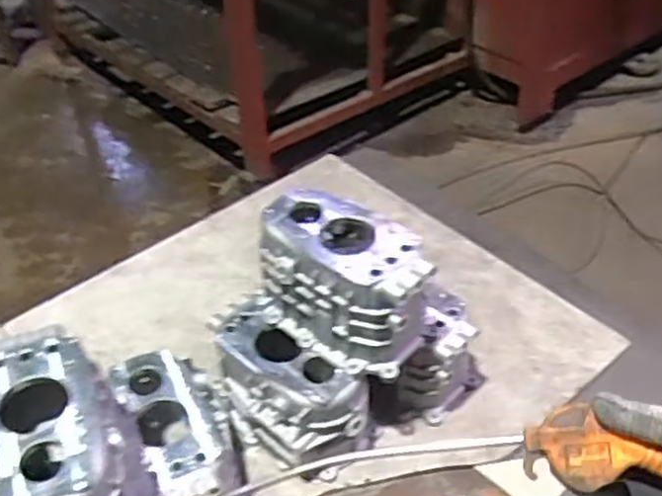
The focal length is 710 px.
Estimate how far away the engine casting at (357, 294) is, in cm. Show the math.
Opposite edges: (259, 229), (425, 320)
True size ~ 26.5 cm
Size in the image = sqrt((425 - 259)**2 + (320 - 229)**2) = 189 px
Distance from the camera = focal length * true size / size in the image = 710 * 26.5 / 189 = 99.6 cm
